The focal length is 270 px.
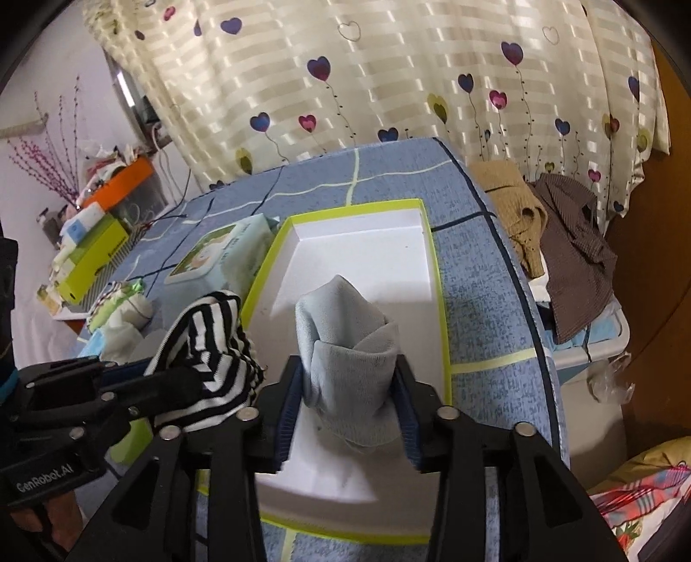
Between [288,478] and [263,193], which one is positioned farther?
[263,193]

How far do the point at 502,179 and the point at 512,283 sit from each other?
346 mm

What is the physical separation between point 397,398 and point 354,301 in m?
0.044

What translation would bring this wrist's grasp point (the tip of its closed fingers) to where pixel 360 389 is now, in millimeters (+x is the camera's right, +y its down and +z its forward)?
(5, 1, -28)

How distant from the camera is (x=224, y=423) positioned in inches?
2.69

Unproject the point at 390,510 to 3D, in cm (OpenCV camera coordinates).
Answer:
(2.6, 12.4, 11.3)

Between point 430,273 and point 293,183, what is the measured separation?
346 millimetres

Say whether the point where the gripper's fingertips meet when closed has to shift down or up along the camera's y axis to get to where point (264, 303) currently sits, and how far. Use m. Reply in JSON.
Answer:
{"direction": "up", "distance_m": 0.027}

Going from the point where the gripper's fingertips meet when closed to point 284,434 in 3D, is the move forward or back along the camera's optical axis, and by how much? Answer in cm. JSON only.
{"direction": "back", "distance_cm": 5.4}

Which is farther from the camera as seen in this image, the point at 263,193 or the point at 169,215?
the point at 169,215

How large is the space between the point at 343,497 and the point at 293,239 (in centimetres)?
25.8

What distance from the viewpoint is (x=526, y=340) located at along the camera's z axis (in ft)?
0.496

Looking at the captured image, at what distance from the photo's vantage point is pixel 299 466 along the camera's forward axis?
0.475ft

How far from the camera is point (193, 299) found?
0.644 ft

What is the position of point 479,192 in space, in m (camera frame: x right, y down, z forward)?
(0.160, -0.121, 0.272)

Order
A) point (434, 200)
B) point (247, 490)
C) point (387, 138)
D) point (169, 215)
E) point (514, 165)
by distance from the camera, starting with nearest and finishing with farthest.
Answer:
point (247, 490) → point (434, 200) → point (514, 165) → point (387, 138) → point (169, 215)

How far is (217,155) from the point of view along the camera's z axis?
1.850 feet

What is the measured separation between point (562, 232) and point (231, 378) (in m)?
0.672

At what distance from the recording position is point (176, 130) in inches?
18.52

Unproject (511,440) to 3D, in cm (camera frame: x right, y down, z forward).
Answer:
(5.1, 4.5, 6.0)

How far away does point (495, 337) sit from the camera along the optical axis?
6.50 inches

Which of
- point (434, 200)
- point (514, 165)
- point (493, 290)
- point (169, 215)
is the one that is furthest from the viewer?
point (169, 215)

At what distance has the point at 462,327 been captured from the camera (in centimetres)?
18.2

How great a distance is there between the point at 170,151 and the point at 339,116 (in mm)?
547

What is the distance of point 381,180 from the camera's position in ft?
1.220

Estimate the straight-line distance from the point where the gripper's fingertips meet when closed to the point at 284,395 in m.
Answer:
0.048

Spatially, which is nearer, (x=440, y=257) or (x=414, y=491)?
(x=414, y=491)
